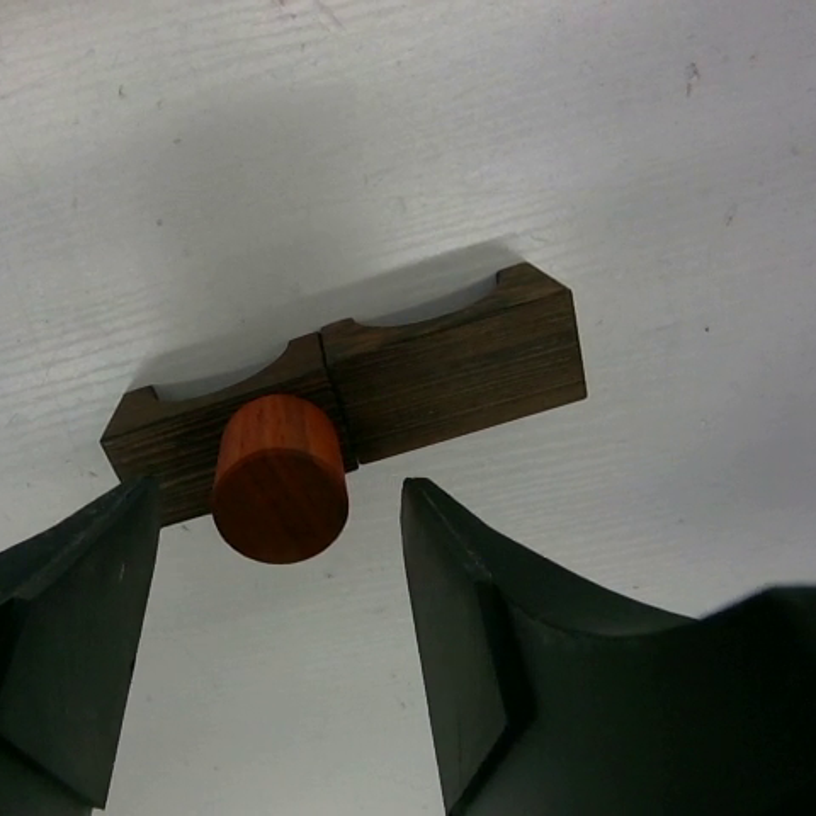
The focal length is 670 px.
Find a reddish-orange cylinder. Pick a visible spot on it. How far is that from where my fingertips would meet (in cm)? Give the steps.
Where the fingertips would meet: at (273, 523), depth ≈ 14.8 cm
Reddish-orange cylinder: at (279, 478), depth ≈ 14.0 cm
Ahead = object depth − fingertip depth = 14.0 − 14.8 = -0.8 cm
Right of the fingertips ≈ 0.2 cm
Down from the fingertips ≈ -1.1 cm
Distance = √(ahead² + right² + down²) = √((-0.8)² + 0.2² + (-1.1)²) = 1.4 cm
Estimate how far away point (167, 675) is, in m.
0.24
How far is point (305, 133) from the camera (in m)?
0.17
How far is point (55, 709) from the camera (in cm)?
8.9
